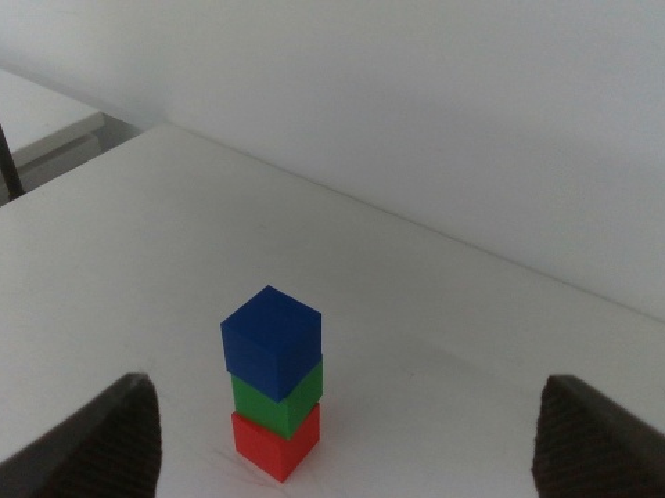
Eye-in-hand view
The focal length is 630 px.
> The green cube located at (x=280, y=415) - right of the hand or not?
no
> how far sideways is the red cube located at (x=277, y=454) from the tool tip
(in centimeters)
Probably 4.0 centimeters left.
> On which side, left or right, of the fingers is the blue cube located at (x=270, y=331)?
I'd say left.
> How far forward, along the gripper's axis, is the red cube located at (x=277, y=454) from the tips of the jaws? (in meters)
0.294 meters or so.
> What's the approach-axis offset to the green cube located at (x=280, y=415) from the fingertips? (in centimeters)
About 28.2 centimeters along the axis.
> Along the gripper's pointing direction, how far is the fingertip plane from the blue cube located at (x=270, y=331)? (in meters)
0.273 meters ahead.
